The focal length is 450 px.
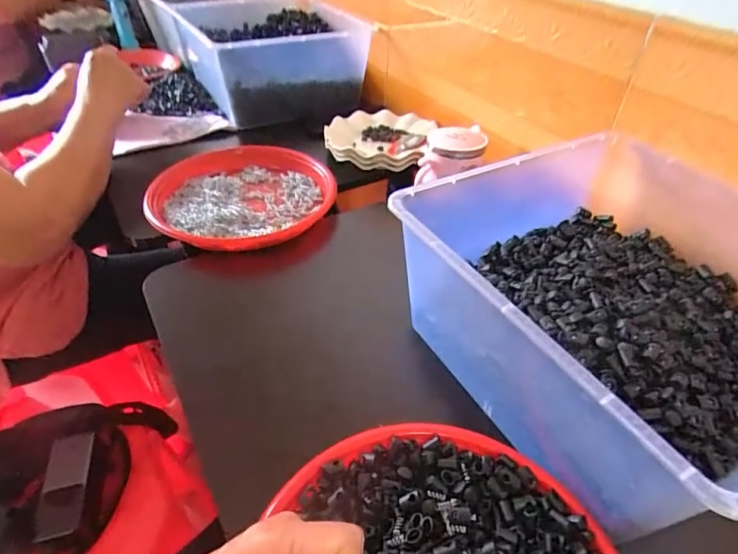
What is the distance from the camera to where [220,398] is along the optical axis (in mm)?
585

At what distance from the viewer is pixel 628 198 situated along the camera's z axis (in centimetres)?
54.7

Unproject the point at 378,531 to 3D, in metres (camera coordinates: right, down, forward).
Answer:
(0.007, 0.165, 0.292)

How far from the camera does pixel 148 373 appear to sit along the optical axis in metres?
1.200

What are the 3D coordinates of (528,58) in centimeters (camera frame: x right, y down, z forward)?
(20.7, -28.3, 57.9)

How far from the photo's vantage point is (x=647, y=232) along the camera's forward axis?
48.0cm

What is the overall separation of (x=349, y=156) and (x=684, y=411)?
540mm

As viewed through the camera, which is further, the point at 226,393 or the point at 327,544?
the point at 226,393

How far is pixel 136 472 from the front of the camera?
637 mm

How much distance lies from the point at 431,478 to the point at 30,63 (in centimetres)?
172.2

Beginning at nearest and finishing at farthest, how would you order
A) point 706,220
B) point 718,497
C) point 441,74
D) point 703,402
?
point 718,497
point 703,402
point 706,220
point 441,74

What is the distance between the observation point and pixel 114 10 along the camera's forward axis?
3.277 ft

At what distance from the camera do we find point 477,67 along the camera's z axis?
0.670 metres

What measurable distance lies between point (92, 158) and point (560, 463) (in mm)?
640

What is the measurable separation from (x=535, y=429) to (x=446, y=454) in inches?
2.64

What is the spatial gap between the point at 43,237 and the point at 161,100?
1.483 ft

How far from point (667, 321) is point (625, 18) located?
1.061ft

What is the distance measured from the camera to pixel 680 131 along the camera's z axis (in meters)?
0.436

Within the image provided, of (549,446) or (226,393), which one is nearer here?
(549,446)

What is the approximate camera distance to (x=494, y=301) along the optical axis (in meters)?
0.294

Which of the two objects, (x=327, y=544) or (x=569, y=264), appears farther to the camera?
(x=569, y=264)

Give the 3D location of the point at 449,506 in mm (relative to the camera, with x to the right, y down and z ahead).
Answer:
(54, 155, 304)

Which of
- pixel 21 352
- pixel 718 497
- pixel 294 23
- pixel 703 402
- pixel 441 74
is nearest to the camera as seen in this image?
pixel 718 497
